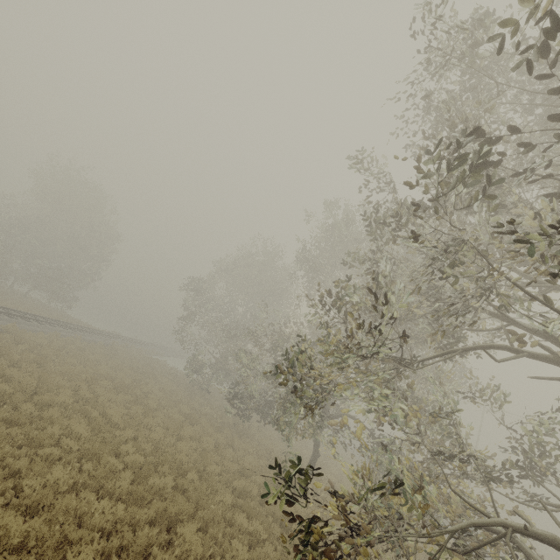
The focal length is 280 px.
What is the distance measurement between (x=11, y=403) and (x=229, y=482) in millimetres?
8009

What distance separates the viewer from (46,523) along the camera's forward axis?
5.44 m

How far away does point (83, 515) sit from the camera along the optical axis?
614cm

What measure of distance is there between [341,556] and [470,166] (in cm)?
700

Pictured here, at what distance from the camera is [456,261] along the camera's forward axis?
489 centimetres

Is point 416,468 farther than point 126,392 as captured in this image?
No

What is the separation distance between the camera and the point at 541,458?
758 centimetres

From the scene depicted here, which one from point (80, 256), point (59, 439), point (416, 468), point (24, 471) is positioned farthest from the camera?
point (80, 256)

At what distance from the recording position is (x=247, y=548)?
279 inches

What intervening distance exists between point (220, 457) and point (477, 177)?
46.0ft

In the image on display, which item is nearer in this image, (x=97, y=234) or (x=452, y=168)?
(x=452, y=168)

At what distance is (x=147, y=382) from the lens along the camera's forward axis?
1995 cm

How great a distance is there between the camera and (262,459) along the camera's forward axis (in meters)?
15.2

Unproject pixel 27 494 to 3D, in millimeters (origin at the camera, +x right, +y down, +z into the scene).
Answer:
(-5388, 4585, 5977)

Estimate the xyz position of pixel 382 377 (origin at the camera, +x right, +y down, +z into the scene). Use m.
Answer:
(2.34, 2.22, 6.36)

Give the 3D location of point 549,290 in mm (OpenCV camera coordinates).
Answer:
(6666, 248, 6914)

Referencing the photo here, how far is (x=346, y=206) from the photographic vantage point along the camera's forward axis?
19.3m

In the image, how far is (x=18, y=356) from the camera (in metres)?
13.1

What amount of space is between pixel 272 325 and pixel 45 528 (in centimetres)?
1543

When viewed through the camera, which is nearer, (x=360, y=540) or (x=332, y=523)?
(x=360, y=540)

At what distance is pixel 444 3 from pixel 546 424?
9.68 metres

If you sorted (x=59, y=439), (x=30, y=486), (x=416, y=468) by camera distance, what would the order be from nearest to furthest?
(x=416, y=468), (x=30, y=486), (x=59, y=439)
